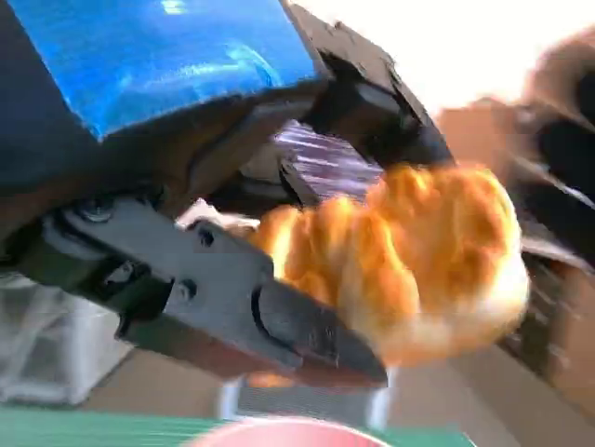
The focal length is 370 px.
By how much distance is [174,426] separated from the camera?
381 millimetres

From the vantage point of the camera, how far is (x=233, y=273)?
0.260 feet

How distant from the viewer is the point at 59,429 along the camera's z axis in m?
0.346

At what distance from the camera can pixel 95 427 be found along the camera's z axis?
0.358m

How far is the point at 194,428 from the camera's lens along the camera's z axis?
385mm

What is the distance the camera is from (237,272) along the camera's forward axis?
0.262 feet

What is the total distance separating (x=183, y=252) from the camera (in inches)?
2.84
